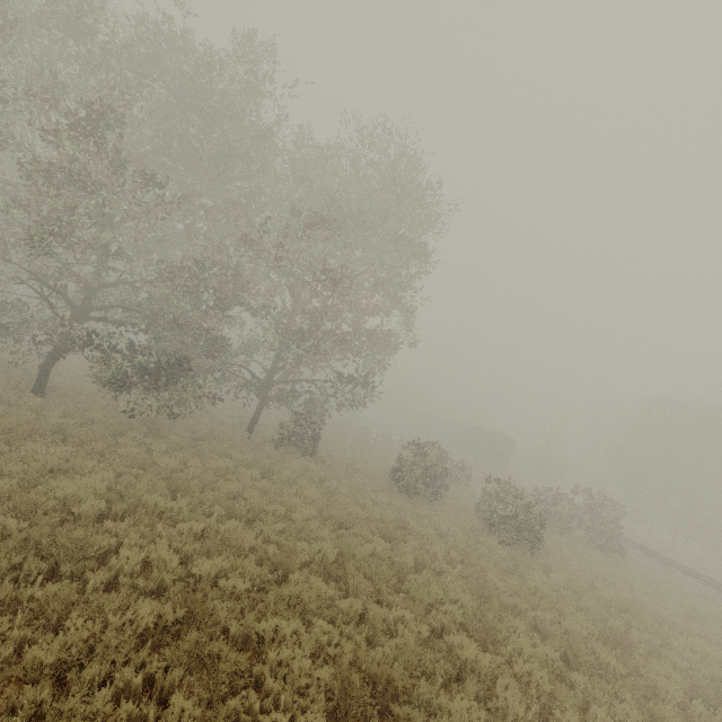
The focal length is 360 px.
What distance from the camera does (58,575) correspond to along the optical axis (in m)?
5.93

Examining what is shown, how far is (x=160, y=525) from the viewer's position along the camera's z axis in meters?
7.77

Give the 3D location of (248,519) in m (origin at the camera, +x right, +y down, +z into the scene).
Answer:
(-3.19, 4.51, 10.27)

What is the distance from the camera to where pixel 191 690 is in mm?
4719

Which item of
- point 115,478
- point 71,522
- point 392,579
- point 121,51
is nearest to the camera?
point 71,522

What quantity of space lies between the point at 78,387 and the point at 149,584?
1554 cm

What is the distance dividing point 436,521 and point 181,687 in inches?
443

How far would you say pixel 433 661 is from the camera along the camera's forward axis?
652 centimetres

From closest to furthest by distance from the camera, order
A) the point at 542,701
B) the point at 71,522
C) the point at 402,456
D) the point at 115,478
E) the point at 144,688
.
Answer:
the point at 144,688 → the point at 542,701 → the point at 71,522 → the point at 115,478 → the point at 402,456

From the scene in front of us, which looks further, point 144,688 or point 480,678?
point 480,678

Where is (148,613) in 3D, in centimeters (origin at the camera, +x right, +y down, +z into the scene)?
(-288, 341, 488)

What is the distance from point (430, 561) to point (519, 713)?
4908mm

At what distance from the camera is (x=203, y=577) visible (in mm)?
6551

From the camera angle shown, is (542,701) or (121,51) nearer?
(542,701)

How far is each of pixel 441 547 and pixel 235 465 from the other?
827 cm

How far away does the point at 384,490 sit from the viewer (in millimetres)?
18094

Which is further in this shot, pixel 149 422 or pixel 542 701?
pixel 149 422

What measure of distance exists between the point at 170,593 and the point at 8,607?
79.7 inches

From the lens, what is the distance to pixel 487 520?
1625 centimetres
